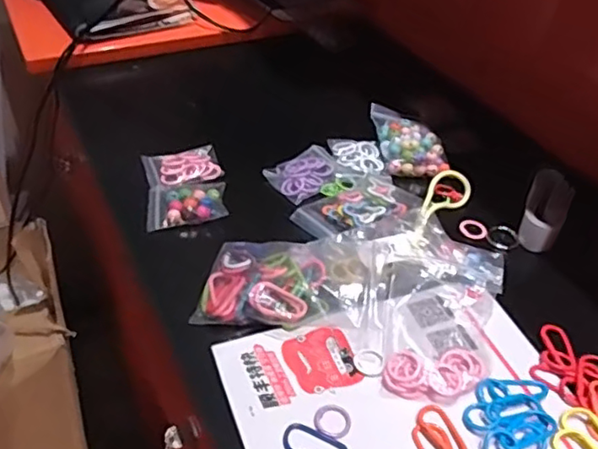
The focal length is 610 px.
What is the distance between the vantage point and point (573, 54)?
0.665 meters

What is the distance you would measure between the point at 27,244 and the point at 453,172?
0.517 meters

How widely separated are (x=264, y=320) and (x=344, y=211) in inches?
5.88

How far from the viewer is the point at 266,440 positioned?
1.346 ft

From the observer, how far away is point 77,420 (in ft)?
2.634

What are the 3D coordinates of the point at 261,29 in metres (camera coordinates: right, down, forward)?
(-0.053, -0.277, 0.866)

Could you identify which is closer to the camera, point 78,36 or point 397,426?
point 397,426

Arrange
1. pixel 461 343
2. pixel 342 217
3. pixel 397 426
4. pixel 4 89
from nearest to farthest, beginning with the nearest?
1. pixel 397 426
2. pixel 461 343
3. pixel 342 217
4. pixel 4 89

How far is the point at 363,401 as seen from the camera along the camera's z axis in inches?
17.30

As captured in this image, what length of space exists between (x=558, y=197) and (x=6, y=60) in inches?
35.13

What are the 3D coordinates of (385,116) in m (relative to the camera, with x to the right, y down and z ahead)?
(0.099, -0.123, 0.692)

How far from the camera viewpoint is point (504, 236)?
0.583m

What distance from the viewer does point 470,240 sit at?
1.897 feet

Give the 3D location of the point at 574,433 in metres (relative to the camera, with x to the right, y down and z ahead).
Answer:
(0.193, 0.146, 0.426)

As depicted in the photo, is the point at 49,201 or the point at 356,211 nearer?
the point at 356,211

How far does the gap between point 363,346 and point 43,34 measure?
0.636 m

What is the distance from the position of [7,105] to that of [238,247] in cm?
77.2

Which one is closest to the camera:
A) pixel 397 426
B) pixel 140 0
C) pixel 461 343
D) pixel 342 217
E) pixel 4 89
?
pixel 397 426

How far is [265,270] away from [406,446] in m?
0.175

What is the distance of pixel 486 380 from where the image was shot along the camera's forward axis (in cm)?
45.4

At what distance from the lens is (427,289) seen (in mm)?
509

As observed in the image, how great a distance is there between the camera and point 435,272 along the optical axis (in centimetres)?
51.1

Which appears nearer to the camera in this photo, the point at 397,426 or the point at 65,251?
the point at 397,426
